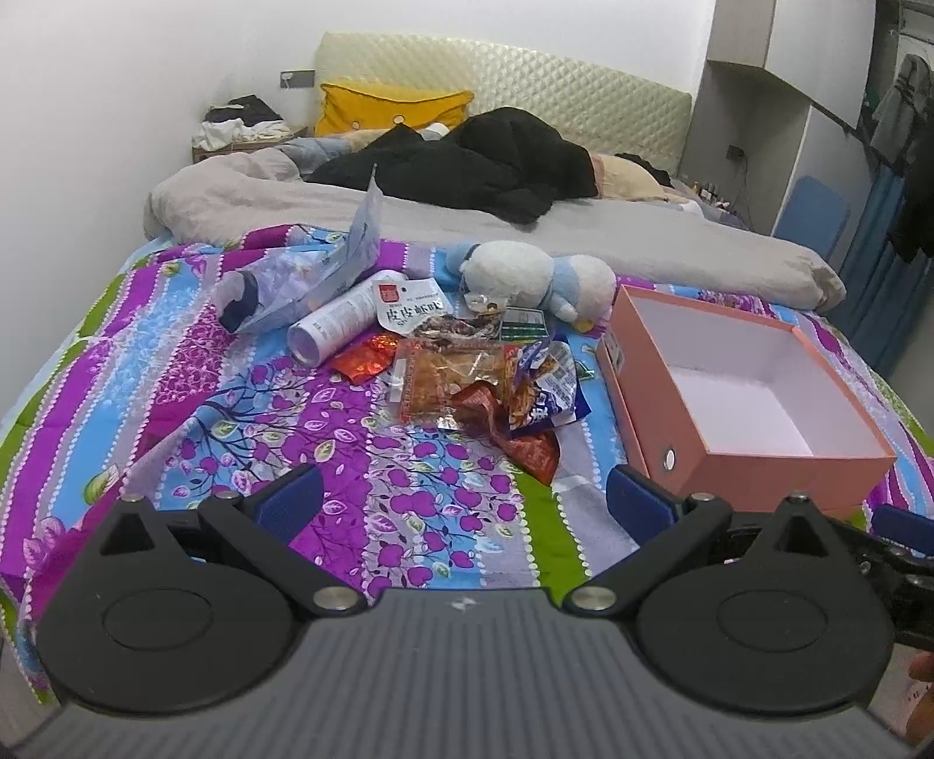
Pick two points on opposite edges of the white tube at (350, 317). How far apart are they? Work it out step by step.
Physical span: about 5.5 cm
Opposite edges: (336, 298), (362, 332)
Apparent span = sqrt((362 - 336)^2 + (332 - 298)^2) = 43 px
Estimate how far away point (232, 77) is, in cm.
154.1
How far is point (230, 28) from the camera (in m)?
1.324
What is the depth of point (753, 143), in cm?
173.0
